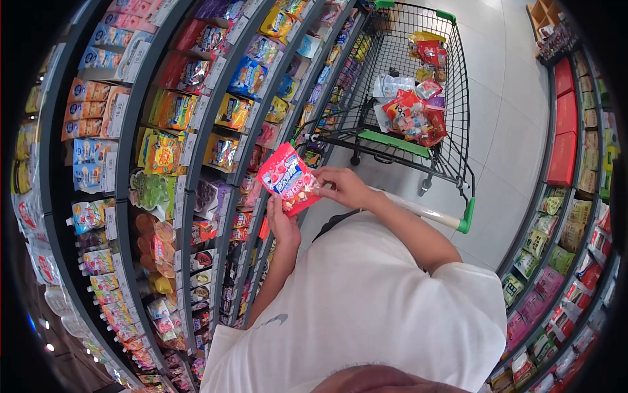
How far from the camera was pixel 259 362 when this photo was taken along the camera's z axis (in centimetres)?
17.5

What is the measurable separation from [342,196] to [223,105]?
538mm

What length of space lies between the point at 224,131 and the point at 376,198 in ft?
2.184

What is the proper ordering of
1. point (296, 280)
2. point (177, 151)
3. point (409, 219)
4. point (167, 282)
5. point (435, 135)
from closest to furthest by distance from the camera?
point (296, 280) < point (409, 219) < point (177, 151) < point (167, 282) < point (435, 135)

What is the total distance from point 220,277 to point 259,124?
0.749 meters

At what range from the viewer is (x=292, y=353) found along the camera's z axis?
17.8 centimetres

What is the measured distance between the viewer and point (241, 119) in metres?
0.642

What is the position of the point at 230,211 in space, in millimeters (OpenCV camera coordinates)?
(-356, 33, 773)

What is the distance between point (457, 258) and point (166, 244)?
0.873 meters

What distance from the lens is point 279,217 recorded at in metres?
0.449

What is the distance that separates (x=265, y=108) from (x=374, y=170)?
2.958 ft

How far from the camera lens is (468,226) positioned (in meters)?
0.375

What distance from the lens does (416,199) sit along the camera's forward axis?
1.221 meters

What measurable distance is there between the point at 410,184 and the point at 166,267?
1444 mm

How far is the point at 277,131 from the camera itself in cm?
86.2

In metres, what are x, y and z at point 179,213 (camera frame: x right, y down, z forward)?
(-0.447, 0.032, 0.542)

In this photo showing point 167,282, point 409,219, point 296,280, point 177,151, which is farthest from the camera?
point 167,282

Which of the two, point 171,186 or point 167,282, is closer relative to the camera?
point 171,186

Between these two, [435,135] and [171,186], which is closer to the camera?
[171,186]

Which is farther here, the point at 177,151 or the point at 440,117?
the point at 440,117

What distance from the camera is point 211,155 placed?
0.673 m

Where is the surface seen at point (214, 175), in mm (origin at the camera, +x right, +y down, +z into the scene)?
(-424, -117, 750)

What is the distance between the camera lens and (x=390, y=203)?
416 millimetres
